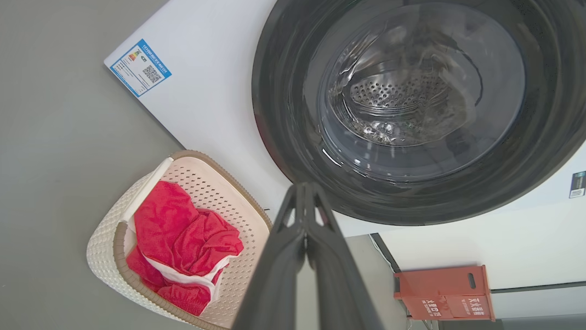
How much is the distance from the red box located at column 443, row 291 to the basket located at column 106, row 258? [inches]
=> 71.4
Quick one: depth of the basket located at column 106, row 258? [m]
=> 0.376
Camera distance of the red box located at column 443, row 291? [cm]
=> 161.0
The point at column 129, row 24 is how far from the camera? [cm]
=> 58.3
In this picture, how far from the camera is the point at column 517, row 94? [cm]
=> 34.5
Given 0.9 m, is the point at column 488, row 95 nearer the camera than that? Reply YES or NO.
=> YES
